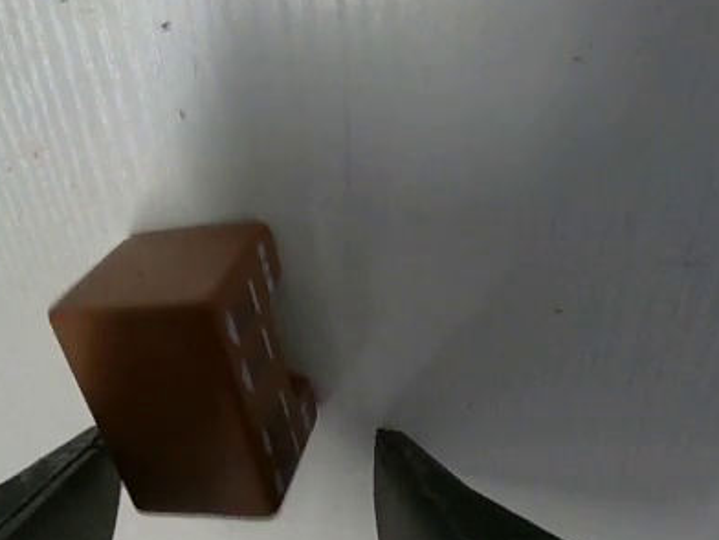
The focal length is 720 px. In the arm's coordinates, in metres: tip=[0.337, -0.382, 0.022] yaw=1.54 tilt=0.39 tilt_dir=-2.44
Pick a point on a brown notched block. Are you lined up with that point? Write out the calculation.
Brown notched block: pixel (200, 408)
Spot straight below the gripper: (244, 446)
Error right in the picture: about 0.001 m
Error up in the picture: about 0.028 m
Picture right, in the arm's axes = (cos(yaw), sin(yaw)) = (cos(1.54), sin(1.54)) = (0.031, 1.000)
Picture up, in the arm's axes = (-sin(yaw), cos(yaw)) = (-1.000, 0.031)
Move = error right * picture right + error up * picture up = 0.001 * (0.031, 1.000) + 0.028 * (-1.000, 0.031) = (-0.028, 0.002) m
New position = tip + move = (0.337, -0.382) + (-0.028, 0.002) = (0.309, -0.380) m
Distance to move = sqrt((-0.028)^2 + 0.002^2) = 0.028 m
Lined up (within 0.02 m)? 0.028 >= 0.02, so no
